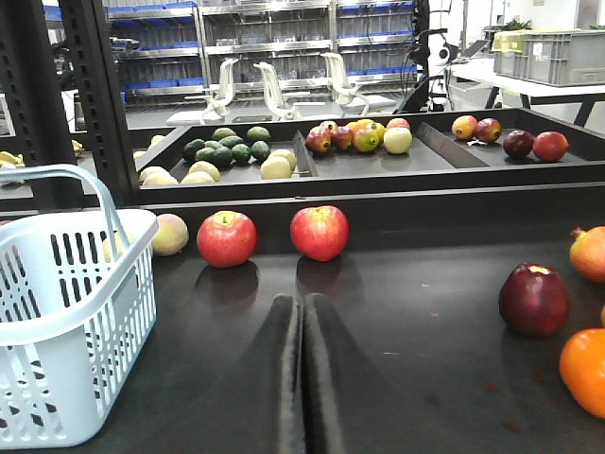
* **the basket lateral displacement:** 18.7 centimeters left
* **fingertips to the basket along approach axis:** 22.8 centimeters
